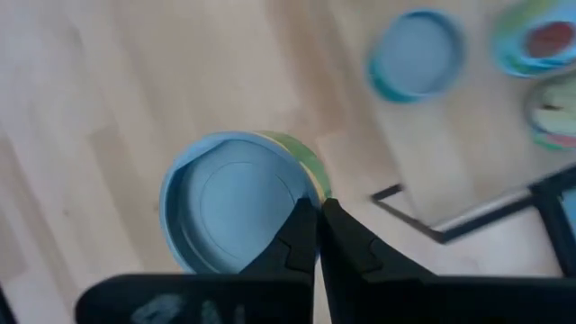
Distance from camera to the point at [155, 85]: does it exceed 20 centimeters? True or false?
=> True.
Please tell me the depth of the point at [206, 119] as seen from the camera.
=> Roughly 38.5 centimeters.
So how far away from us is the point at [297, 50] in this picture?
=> Roughly 38.2 centimeters.
